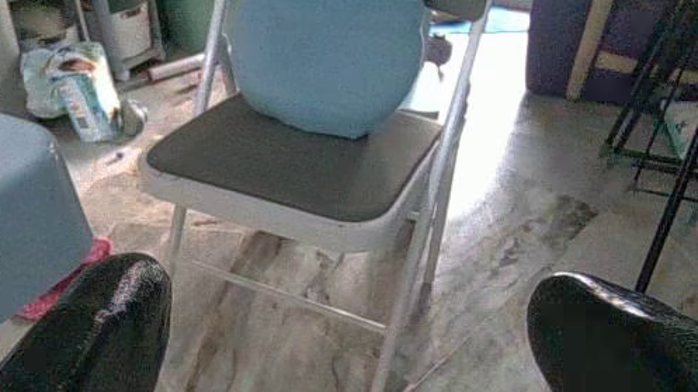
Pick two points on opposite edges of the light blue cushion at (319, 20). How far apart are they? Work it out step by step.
True size ≈ 26.4 cm
Endpoints: (237, 10), (420, 33)
Apparent size = √((420 − 237)² + (33 − 10)²) = 184 px
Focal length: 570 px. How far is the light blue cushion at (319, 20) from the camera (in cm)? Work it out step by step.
Distance = focal length × true size / apparent size = 570 × 26.4 / 184 = 81.8 cm
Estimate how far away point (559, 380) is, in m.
0.10
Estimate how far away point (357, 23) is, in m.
0.77
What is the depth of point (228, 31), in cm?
90.3
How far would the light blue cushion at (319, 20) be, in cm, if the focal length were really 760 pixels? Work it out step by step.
Distance = focal length × true size / apparent size = 760 × 26.4 / 184 = 109.0 cm
